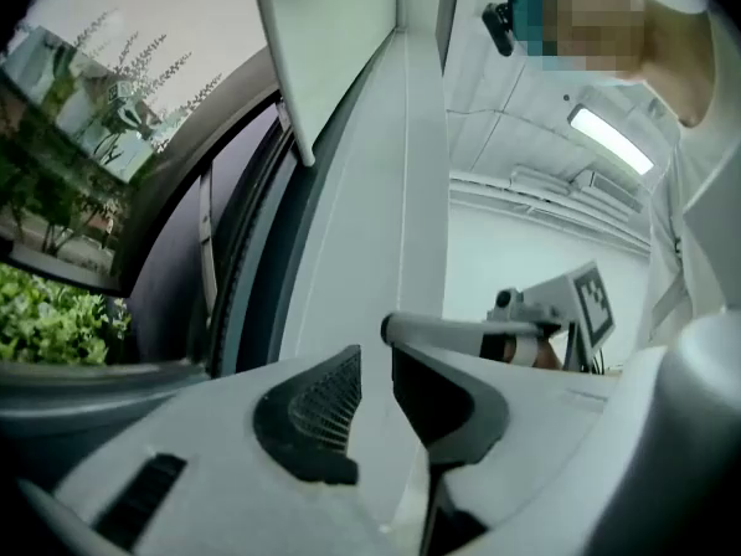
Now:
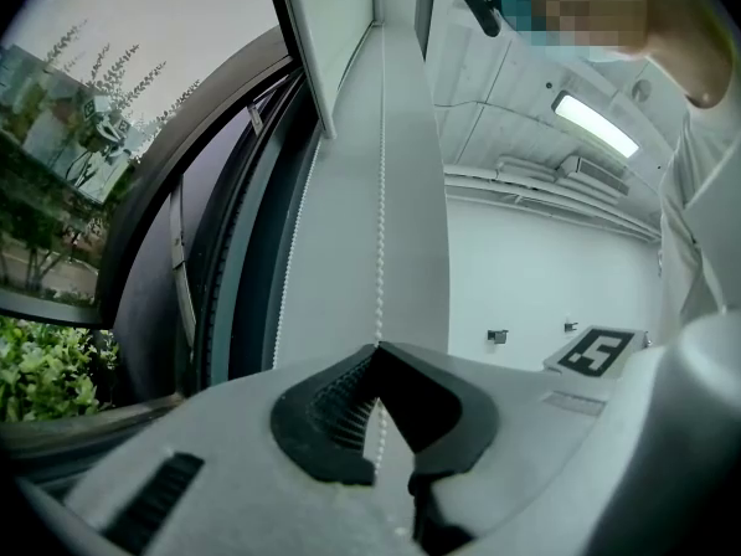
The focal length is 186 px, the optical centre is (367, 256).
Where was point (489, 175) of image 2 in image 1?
[502, 184]
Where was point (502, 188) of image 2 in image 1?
[514, 197]
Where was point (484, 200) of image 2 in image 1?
[496, 209]
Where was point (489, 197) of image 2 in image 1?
[501, 206]
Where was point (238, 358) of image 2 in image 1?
[252, 327]
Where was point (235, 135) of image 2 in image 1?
[264, 127]
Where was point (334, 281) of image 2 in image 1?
[346, 265]
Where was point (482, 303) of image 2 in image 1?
[486, 311]
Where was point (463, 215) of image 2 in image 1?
[474, 222]
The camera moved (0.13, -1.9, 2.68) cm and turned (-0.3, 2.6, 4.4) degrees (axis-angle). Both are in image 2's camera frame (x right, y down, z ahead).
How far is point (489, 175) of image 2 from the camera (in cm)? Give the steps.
In image 1: (502, 184)
Lens distortion: too large to triangulate
Depth ≈ 146.5 cm
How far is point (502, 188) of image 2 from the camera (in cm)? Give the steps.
In image 1: (514, 197)
Lens distortion: too large to triangulate
Depth ≈ 157.3 cm
